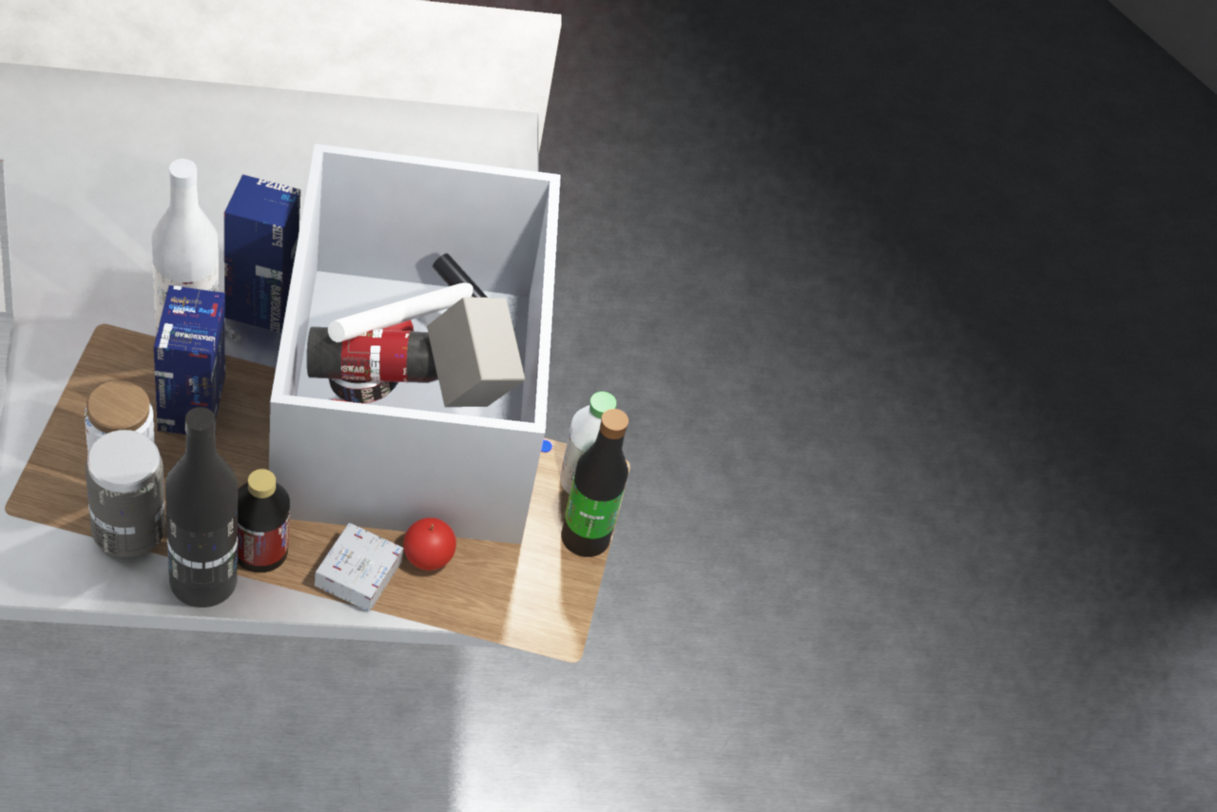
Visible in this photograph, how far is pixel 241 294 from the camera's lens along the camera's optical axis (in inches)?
95.35

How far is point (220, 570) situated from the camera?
84.91 inches

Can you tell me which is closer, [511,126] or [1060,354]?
[511,126]

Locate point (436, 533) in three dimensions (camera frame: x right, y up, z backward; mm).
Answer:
(-197, -147, -2245)

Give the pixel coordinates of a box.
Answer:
(358,567)

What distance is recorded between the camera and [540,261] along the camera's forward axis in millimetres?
2403

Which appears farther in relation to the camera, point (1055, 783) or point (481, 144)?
point (1055, 783)

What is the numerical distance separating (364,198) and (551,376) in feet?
3.347

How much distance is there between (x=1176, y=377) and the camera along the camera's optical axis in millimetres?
3625

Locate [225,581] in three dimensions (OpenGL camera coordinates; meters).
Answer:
(-0.428, -0.196, -2.184)

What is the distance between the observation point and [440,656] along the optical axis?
3025 mm

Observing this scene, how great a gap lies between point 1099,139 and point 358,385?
221.5 centimetres

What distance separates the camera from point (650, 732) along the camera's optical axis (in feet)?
9.836

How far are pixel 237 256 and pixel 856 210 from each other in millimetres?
1691

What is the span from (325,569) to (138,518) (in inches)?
8.50

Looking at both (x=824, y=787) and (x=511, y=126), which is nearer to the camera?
(x=511, y=126)

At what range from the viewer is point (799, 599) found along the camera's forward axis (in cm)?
319.2

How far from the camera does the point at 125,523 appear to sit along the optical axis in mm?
2169
